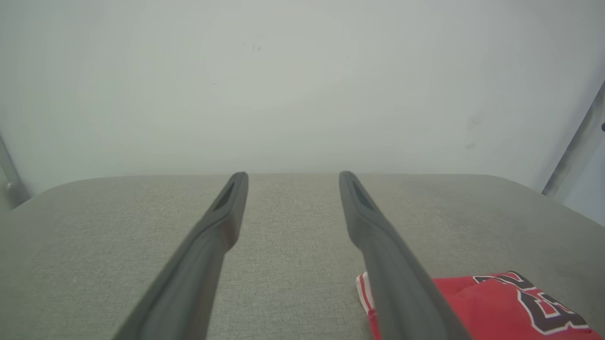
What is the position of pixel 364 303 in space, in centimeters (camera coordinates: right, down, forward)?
(6.3, 14.5, 23.2)

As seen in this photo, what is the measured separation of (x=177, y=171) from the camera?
65.8 centimetres

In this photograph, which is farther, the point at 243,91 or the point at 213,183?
the point at 243,91

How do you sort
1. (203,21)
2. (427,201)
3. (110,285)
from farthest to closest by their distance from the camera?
(203,21) > (427,201) > (110,285)

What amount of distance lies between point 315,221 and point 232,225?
28.0 centimetres

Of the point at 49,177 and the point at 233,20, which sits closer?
the point at 233,20

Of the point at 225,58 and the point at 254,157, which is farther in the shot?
the point at 254,157

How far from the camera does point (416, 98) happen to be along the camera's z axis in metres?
0.695

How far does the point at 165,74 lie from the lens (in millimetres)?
552

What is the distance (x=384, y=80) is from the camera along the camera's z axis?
653 mm

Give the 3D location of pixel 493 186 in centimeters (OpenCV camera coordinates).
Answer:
(45.0, 5.9, 53.4)

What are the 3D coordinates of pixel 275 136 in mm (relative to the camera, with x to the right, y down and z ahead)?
(-76, -73, 662)

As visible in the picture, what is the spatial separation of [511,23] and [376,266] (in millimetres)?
935

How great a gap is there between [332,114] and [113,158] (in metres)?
0.617

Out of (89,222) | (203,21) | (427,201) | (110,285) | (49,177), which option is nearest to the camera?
(110,285)

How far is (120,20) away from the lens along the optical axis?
1.609 ft

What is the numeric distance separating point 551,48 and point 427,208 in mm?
786

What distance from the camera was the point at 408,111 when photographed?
708 mm

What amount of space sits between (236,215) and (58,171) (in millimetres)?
836

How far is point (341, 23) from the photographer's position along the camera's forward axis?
0.575m

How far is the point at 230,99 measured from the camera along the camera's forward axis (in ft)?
1.974

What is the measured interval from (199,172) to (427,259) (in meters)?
0.601

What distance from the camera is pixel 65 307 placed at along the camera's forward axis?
202 mm
